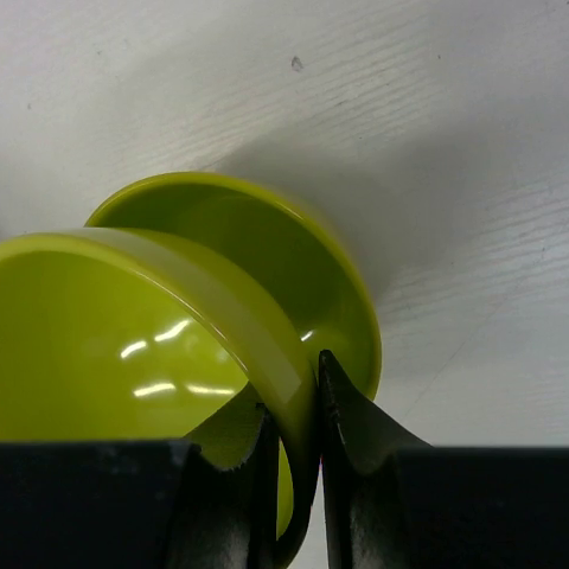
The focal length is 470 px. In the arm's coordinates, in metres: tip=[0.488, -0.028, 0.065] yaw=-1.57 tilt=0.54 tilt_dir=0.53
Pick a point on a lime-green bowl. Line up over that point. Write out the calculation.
Lime-green bowl: pixel (96, 344)
Spot straight below the gripper: (331, 300)
Error right in the image ≈ -0.073 m
Error up in the image ≈ -0.007 m
Image right, in the arm's axes = (cos(yaw), sin(yaw)) = (cos(-1.57), sin(-1.57)) = (0.001, -1.000)
Image up, in the arm's axes = (-sin(yaw), cos(yaw)) = (1.000, 0.001)
Move = error right × image right + error up × image up = -0.073 × (0.001, -1.000) + (-0.007) × (1.000, 0.001) = (-0.007, 0.073) m
Target = tip + move = (0.488, -0.028) + (-0.007, 0.073) = (0.481, 0.045) m
Length of the move = √((-0.007)² + 0.073²) = 0.073 m
Lined up to begin with (within 0.02 m)? 0.073 ≥ 0.02, so no
